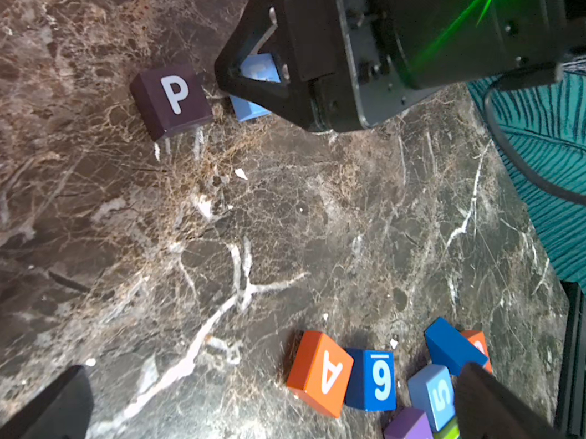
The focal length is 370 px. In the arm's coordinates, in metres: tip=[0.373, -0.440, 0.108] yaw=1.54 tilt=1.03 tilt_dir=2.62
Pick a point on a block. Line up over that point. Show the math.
Block: pixel (319, 377)
Where the gripper would land: (146, 363)
Offset right in the picture: about 0.087 m
Offset up in the picture: about -0.008 m
Picture right, in the arm's axes = (cos(yaw), sin(yaw)) = (cos(1.54), sin(1.54)) = (0.031, 1.000)
Picture up, in the arm's axes = (-sin(yaw), cos(yaw)) = (-1.000, 0.031)
Move = offset right * picture right + offset up * picture up = 0.087 * (0.031, 1.000) + (-0.008) * (-1.000, 0.031) = (0.011, 0.087) m
Goal = tip + move = (0.373, -0.440) + (0.011, 0.087) = (0.384, -0.353) m
Distance to move = sqrt(0.011^2 + 0.087^2) = 0.088 m
Lined up before the move (within 0.02 m)? 0.088 >= 0.02, so no
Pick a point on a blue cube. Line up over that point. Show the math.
Blue cube: pixel (452, 351)
Where the gripper would land: (146, 363)
Offset right in the picture: about 0.223 m
Offset up in the picture: about 0.000 m
Picture right, in the arm's axes = (cos(yaw), sin(yaw)) = (cos(1.54), sin(1.54)) = (0.031, 1.000)
Picture up, in the arm's axes = (-sin(yaw), cos(yaw)) = (-1.000, 0.031)
Move = offset right * picture right + offset up * picture up = 0.223 * (0.031, 1.000) + 0.000 * (-1.000, 0.031) = (0.007, 0.223) m
Goal = tip + move = (0.373, -0.440) + (0.007, 0.223) = (0.380, -0.217) m
Distance to move = sqrt(0.007^2 + 0.223^2) = 0.223 m
Lined up before the move (within 0.02 m)? 0.223 >= 0.02, so no
